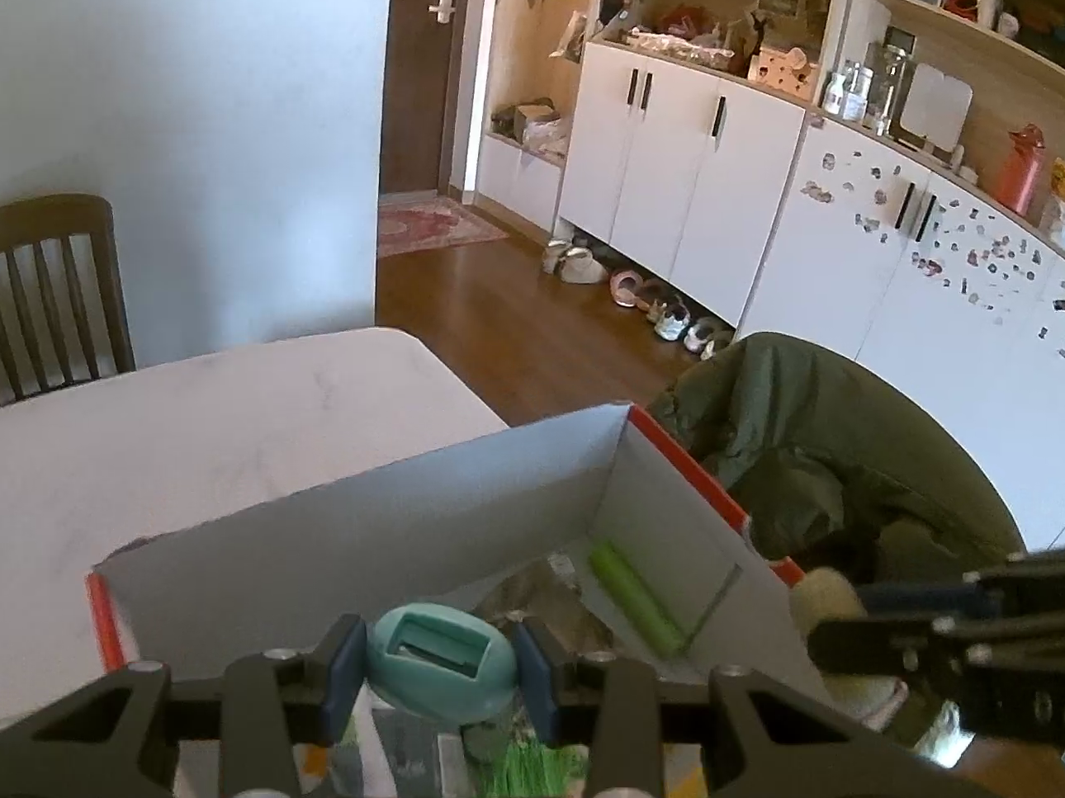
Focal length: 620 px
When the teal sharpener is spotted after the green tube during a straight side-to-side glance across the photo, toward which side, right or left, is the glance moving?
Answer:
left
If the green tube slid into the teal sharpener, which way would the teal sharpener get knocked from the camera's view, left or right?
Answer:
left
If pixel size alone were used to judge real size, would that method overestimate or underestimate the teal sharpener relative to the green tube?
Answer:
overestimate
